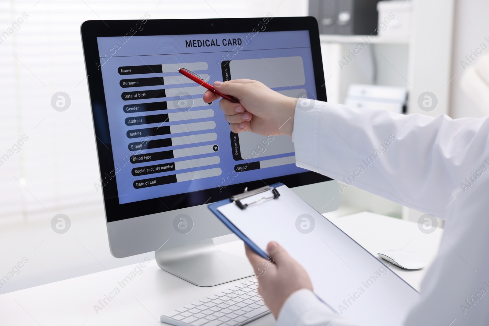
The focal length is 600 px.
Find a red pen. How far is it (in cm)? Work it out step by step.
Location: (204, 83)
Endpoints: (178, 68), (238, 102)
Size in the image = √((238 - 178)² + (102 - 68)²) = 69 px
Real size ≈ 12.8 cm
Depth = focal length · real size / size in the image = 600 · 12.8 / 69 = 111.3 cm
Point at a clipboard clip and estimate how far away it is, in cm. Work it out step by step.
Location: (253, 193)
Endpoints: (231, 201), (277, 190)
Size in the image = √((277 - 231)² + (201 - 190)²) = 47 px
Real size ≈ 7.9 cm
Depth = focal length · real size / size in the image = 600 · 7.9 / 47 = 100.9 cm
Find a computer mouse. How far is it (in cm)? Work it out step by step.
Location: (403, 258)
Endpoints: (377, 253), (425, 264)
Size in the image = √((425 - 377)² + (264 - 253)²) = 49 px
Real size ≈ 9.6 cm
Depth = focal length · real size / size in the image = 600 · 9.6 / 49 = 117.6 cm
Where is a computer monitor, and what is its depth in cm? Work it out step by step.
Location: (193, 132)
Endpoints: (161, 267), (218, 20)
Size in the image = √((218 - 161)² + (267 - 20)²) = 253 px
Real size ≈ 48.4 cm
Depth = focal length · real size / size in the image = 600 · 48.4 / 253 = 114.8 cm
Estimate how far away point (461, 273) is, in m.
0.798
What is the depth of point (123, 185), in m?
1.096
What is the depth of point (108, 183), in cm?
108.3
